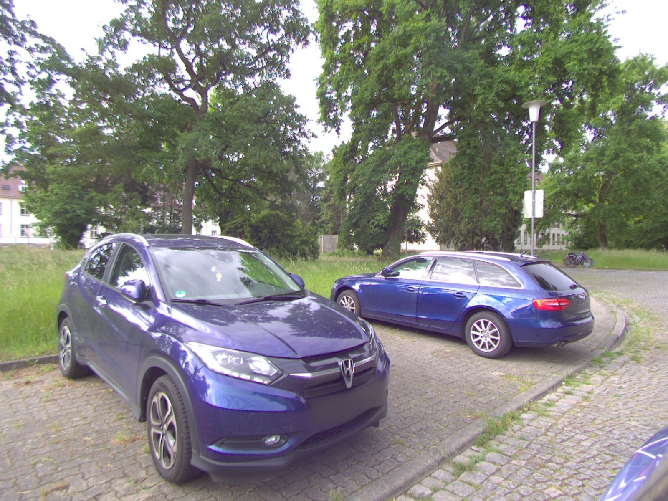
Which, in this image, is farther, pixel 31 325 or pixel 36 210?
pixel 36 210

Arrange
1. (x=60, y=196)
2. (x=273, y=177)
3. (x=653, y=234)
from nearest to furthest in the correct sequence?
1. (x=273, y=177)
2. (x=60, y=196)
3. (x=653, y=234)

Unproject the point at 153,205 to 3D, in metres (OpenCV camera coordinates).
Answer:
(-18.96, -4.56, 42.60)

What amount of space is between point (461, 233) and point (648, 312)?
105 feet

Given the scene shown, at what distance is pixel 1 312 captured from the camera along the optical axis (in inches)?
209

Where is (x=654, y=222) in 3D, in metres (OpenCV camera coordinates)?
(42.04, -3.51, 56.20)

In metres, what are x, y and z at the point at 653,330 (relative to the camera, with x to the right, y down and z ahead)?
(6.01, 1.44, 8.08)

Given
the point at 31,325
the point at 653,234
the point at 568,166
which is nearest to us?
the point at 31,325

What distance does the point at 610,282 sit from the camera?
1838cm

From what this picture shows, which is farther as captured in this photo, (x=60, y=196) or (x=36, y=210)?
(x=36, y=210)

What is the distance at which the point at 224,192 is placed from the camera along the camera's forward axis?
28.2m

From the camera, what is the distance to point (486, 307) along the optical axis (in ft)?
20.6

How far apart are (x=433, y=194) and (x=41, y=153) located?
1635 inches

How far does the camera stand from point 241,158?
2741 centimetres

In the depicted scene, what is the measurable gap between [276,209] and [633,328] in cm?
2302

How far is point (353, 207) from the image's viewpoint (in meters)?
25.9

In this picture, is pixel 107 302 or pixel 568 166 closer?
pixel 107 302

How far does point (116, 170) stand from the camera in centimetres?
1796

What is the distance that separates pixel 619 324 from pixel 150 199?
4150 cm

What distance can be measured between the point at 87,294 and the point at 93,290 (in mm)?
157

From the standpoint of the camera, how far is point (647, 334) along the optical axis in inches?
301

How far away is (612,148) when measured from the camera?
148 ft

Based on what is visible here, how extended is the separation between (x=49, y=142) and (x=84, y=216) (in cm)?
961
